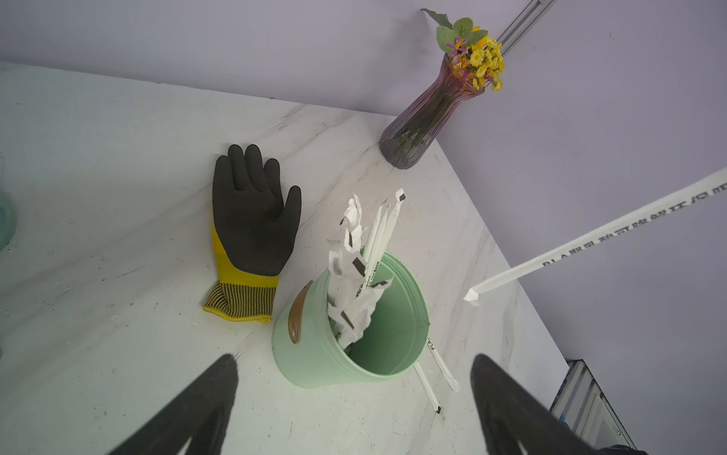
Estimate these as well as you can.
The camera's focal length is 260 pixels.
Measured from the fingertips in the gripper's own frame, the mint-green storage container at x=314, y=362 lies 3.7 cm to the left, 11.1 cm down and 8.4 cm forward.
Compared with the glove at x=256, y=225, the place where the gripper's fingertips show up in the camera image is lower.
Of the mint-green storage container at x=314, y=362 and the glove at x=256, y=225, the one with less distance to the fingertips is the mint-green storage container.
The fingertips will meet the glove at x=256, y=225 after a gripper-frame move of 13.6 cm to the left, 6.7 cm down and 24.3 cm forward.
